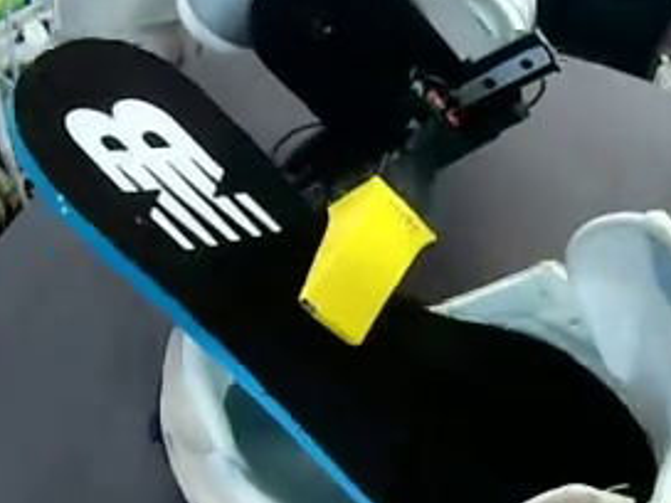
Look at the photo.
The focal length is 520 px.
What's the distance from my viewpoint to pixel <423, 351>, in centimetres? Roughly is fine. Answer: Close to 15 cm.
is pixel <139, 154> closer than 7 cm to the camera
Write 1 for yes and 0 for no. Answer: 0
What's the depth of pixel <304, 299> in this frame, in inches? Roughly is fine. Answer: 5 in, roughly.
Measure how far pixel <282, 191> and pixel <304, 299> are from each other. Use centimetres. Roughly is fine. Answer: That's roughly 3 cm.
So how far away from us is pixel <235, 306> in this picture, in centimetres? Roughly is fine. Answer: Roughly 12 cm from the viewpoint.
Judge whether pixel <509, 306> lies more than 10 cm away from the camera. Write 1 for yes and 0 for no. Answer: 1
